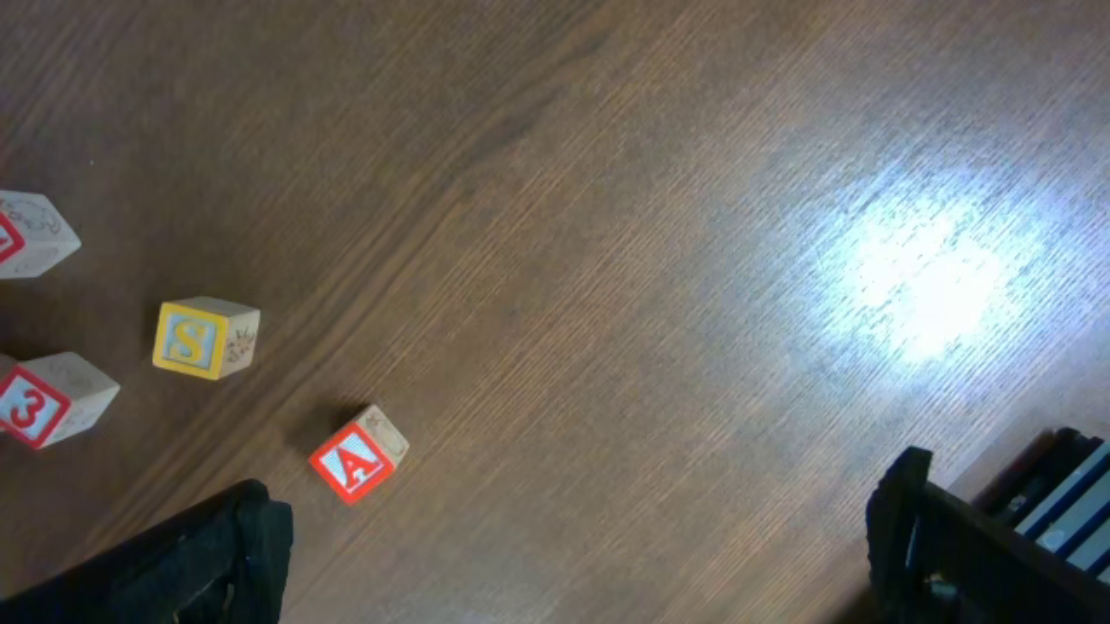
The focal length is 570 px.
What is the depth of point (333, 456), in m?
0.262
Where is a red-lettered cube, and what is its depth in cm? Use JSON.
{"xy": [356, 460], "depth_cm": 26.2}
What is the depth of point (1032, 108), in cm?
28.1
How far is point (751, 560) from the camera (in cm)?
30.7
